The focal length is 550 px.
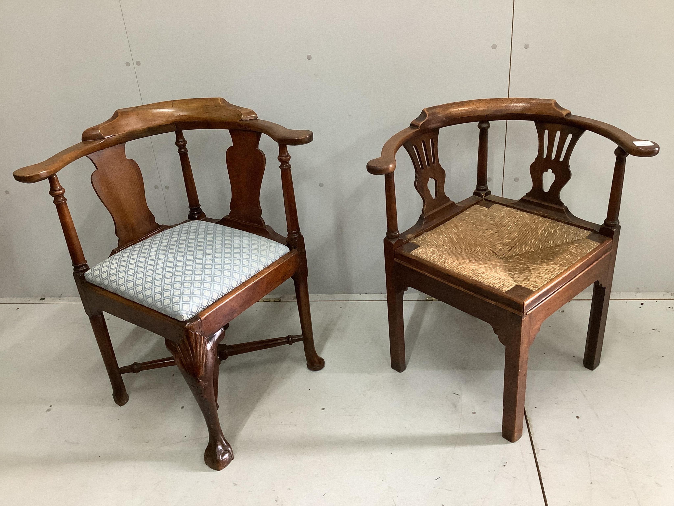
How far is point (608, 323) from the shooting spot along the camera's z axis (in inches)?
78.0

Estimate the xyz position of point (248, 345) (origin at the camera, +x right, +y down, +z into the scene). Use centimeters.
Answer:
(-31, 32, 190)

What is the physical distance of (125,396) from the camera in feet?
5.94

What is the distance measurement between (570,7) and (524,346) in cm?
109

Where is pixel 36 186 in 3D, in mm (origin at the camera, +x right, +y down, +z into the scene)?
(-1225, -271, 2229)

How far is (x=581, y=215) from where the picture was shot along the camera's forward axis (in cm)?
202

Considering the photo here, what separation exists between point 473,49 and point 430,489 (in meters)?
1.36

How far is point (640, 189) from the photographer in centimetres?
194

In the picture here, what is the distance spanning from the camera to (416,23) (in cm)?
178

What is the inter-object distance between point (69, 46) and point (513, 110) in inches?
61.0

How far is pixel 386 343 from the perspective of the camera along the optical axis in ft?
6.52

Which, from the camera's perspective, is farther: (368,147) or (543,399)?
(368,147)

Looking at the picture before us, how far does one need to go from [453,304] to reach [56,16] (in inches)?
65.6

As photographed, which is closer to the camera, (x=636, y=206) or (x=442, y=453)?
(x=442, y=453)

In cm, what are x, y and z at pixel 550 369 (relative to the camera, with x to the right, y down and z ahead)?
(70, 38, 179)

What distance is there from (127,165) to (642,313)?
1.87 metres

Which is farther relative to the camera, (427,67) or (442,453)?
(427,67)

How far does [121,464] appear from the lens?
1585 millimetres

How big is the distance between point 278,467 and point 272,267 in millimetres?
563

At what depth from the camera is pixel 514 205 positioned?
69.6 inches

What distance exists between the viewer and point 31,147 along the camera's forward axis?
84.6 inches
